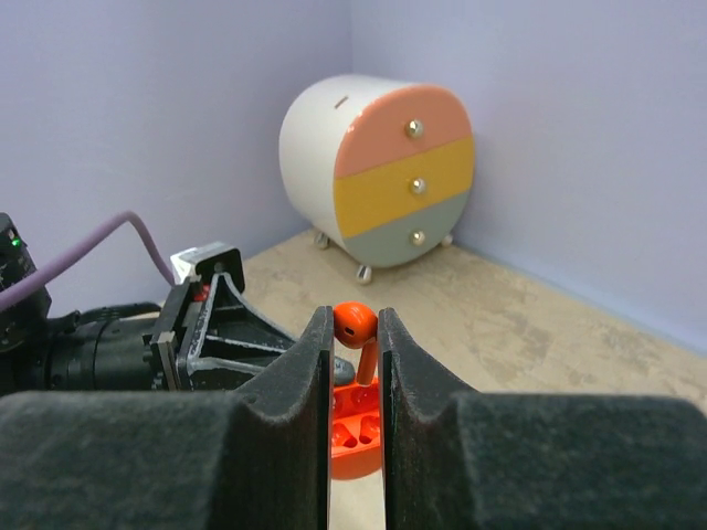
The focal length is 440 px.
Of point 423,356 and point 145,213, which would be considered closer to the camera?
point 423,356

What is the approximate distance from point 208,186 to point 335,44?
30.9 centimetres

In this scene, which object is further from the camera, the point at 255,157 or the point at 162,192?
the point at 255,157

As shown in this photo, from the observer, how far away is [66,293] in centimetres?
58.8

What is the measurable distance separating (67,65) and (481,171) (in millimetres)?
540

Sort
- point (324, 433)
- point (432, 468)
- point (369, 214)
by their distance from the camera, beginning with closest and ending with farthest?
point (432, 468) < point (324, 433) < point (369, 214)

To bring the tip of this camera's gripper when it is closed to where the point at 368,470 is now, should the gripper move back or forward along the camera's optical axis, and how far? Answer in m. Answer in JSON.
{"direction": "forward", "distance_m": 0.072}

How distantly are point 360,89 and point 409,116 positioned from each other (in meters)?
0.07

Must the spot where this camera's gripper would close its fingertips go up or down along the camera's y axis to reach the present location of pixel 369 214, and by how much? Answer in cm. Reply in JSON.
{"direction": "up", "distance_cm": 8.7}

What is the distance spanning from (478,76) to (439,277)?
0.903ft

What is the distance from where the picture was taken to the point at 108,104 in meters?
0.54

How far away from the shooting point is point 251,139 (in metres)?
0.67

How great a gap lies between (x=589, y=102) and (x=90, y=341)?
0.52 m

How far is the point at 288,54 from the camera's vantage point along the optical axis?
2.163 feet

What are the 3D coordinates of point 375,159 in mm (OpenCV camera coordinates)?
(17, -133, 520)

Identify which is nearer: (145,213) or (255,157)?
(145,213)

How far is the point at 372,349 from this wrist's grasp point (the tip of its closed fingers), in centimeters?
1.4

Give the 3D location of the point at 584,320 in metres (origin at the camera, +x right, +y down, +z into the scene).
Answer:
(0.276, 0.061, 0.530)

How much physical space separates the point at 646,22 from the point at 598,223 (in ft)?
0.71

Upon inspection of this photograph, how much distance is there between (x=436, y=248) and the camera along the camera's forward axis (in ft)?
2.24

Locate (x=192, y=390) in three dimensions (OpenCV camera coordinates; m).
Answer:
(-0.081, 0.057, 0.207)

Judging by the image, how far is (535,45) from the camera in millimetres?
494

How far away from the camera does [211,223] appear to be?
0.68 metres

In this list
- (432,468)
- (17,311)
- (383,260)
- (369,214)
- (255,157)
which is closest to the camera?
(432,468)

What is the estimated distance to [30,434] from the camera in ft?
0.11

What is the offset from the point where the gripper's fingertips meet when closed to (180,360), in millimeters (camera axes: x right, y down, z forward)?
(-84, 26, 53)

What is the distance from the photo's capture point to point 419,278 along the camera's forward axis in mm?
626
